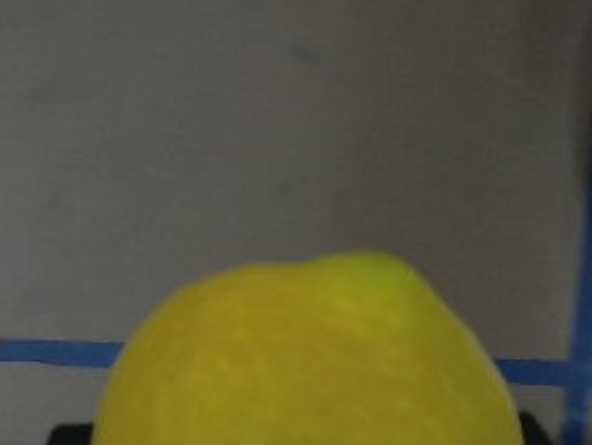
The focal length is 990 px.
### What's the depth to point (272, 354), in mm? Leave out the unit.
137

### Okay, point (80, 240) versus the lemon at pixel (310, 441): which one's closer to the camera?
lemon at pixel (310, 441)

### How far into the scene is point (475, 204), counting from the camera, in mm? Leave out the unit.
362

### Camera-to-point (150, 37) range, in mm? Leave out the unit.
333

